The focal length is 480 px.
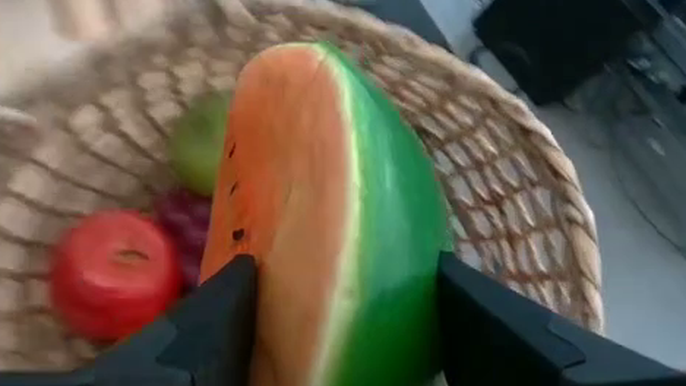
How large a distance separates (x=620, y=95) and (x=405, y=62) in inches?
117.90

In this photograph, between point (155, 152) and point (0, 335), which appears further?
point (155, 152)

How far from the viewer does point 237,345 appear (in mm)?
81

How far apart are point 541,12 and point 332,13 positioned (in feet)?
8.222

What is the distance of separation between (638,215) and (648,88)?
29.75 inches

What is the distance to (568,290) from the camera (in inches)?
9.38

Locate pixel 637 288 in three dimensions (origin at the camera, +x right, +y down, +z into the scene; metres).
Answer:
(1.225, 0.401, 2.084)

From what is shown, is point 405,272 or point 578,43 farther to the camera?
point 578,43

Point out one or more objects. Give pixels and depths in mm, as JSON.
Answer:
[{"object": "watermelon slice", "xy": [335, 218], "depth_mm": 82}, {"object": "red apple", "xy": [117, 275], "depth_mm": 253}]

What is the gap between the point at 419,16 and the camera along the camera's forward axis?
8.307 ft

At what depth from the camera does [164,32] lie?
21.4 centimetres

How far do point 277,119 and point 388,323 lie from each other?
51 millimetres

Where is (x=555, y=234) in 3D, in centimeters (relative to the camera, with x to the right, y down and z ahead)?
(11.1, 2.2, 25.9)

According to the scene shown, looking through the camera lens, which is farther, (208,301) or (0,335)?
(0,335)

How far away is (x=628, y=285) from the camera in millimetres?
2070

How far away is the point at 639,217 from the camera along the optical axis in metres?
2.382

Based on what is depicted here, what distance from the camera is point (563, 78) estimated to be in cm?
240.0

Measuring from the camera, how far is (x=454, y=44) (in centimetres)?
253.1
